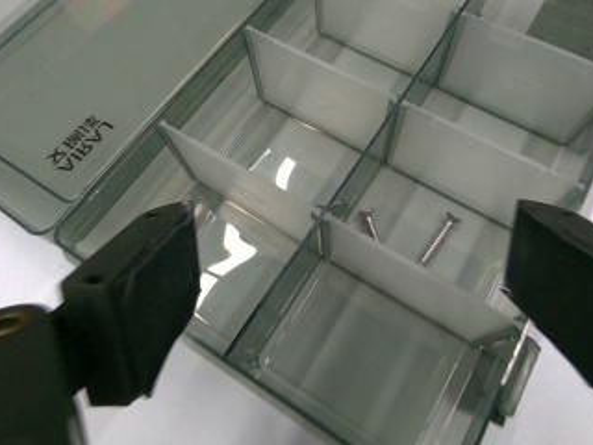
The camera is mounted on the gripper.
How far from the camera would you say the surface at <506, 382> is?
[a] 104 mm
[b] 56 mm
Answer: [a] 104 mm
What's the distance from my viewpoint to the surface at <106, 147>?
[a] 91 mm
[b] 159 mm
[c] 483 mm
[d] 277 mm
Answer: [b] 159 mm
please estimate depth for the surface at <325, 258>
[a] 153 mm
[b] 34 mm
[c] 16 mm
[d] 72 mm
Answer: [a] 153 mm
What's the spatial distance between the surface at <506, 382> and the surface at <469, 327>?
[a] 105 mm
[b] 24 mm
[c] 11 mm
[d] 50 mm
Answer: [b] 24 mm
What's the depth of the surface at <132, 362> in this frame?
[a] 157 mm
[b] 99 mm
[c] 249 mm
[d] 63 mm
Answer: [d] 63 mm
